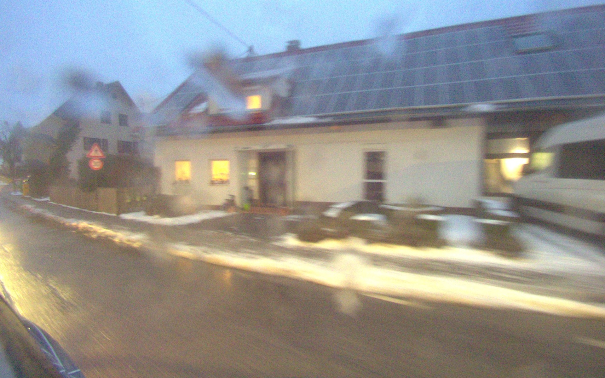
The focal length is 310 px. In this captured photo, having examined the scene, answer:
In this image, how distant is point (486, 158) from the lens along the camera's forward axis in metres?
10.6

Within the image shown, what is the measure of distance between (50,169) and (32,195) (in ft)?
12.3

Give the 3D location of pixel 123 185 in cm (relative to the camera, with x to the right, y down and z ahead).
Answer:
(-822, -10, 1483)

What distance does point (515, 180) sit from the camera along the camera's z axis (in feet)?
30.4

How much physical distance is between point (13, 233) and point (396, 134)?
13.9m

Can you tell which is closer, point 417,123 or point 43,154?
point 417,123

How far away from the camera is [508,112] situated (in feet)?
32.4

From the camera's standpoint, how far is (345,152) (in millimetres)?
12485

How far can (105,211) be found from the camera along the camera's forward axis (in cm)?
1547

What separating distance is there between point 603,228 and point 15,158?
335 feet

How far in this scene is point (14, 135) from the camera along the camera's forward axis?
73.8 meters

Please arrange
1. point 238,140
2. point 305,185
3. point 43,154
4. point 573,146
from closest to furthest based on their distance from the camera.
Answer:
1. point 573,146
2. point 305,185
3. point 238,140
4. point 43,154

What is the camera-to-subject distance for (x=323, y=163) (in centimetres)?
1286

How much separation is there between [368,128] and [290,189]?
155 inches

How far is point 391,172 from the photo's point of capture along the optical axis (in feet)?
39.2

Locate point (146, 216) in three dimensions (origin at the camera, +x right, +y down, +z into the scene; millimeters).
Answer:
(-6510, 1179, 13503)

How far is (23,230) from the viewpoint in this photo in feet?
38.1

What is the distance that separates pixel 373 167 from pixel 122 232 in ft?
30.1

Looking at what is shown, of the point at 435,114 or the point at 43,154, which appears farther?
the point at 43,154

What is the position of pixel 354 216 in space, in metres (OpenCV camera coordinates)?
(1.25, 0.62, 6.94)

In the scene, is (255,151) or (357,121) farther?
(255,151)

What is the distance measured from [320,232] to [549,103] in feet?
26.8

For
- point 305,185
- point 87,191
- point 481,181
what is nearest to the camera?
point 481,181
